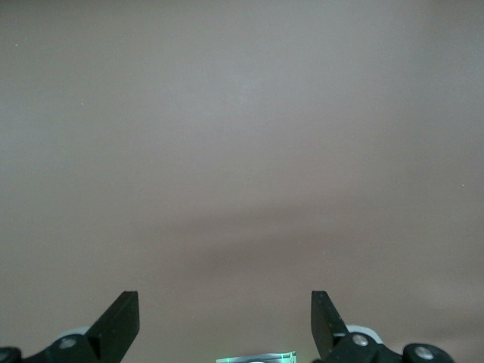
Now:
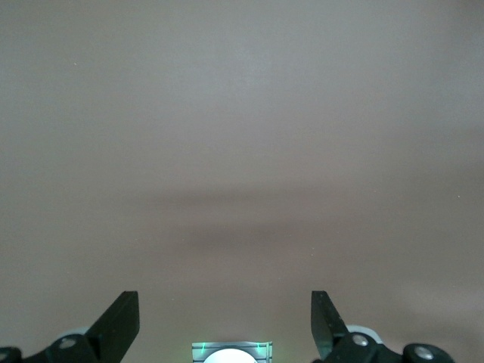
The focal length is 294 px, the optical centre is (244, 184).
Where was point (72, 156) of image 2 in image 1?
[85, 188]
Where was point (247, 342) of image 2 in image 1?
[271, 354]
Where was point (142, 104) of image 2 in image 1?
[145, 133]
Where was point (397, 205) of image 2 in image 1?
[402, 200]
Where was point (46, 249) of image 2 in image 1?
[69, 279]
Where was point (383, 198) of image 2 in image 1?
[387, 195]
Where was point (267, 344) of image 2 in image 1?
[290, 354]
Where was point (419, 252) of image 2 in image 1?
[432, 245]
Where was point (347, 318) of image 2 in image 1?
[368, 320]
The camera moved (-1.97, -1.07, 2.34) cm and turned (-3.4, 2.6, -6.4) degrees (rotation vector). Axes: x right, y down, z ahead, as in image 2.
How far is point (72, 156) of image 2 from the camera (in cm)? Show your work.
Match in image 1: (85, 188)
Lens distortion: small
With the camera's turn undone = (85, 188) rotated by (3.4, -2.6, 6.4) degrees = (68, 151)
Disparity in y = 151 − 156 = -5 px, too small to triangulate
Depth by eye ≈ 60.3 cm
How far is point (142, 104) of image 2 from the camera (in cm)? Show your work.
Match in image 1: (145, 133)
Lens distortion: small
With the camera's turn undone = (145, 133) rotated by (3.4, -2.6, 6.4) degrees = (136, 102)
Disparity in x = 136 − 142 = -6 px, too small to triangulate
Depth by eye ≈ 58.4 cm
